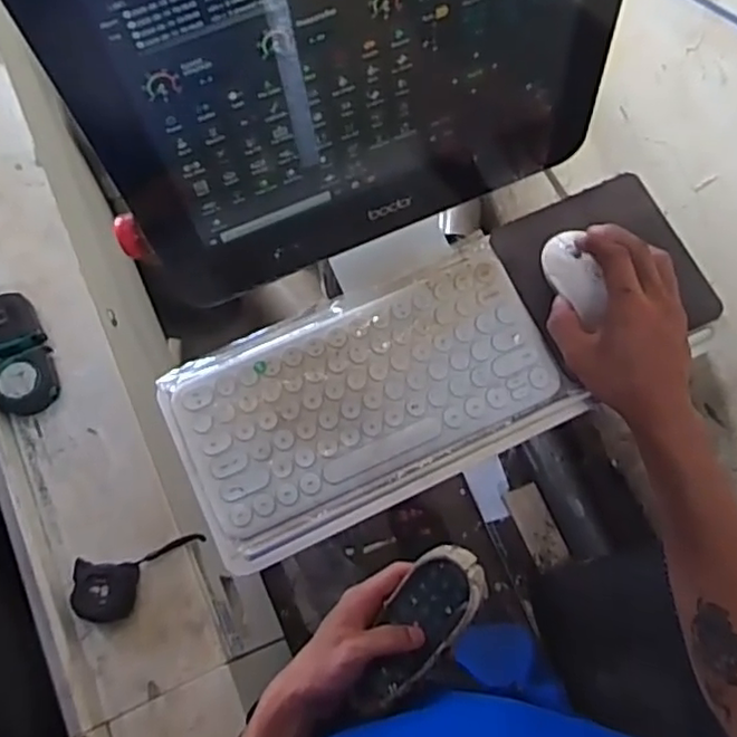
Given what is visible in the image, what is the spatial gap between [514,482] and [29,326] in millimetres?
1144

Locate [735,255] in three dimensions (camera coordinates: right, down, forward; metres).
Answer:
(0.482, -0.149, 0.924)

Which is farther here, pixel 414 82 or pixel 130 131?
pixel 414 82

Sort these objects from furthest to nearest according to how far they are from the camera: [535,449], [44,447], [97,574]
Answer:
1. [535,449]
2. [44,447]
3. [97,574]

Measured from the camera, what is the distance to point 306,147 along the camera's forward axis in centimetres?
43.2

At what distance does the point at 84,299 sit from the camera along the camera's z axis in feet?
3.140

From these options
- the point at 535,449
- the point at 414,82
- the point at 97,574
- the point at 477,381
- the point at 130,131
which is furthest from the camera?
the point at 535,449

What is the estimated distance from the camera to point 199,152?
15.86 inches

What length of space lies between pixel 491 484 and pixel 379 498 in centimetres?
117.9

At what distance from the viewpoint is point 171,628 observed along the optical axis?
81.9 cm

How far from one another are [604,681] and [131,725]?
900 mm

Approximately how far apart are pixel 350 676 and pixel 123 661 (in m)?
0.404

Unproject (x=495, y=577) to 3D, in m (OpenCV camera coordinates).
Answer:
(0.287, 0.473, 1.589)

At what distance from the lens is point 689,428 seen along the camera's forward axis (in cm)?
51.2

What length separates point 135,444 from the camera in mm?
881

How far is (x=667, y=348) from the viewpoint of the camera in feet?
1.665

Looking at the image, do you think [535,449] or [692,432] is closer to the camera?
[692,432]

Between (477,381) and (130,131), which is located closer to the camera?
(130,131)

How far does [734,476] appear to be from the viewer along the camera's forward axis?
110.7cm

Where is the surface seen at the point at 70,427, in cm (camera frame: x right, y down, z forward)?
(-38.1, 7.5, 90.0)

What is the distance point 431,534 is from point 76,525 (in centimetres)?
93.6

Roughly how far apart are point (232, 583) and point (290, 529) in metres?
0.583

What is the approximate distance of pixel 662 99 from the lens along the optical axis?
0.926 meters
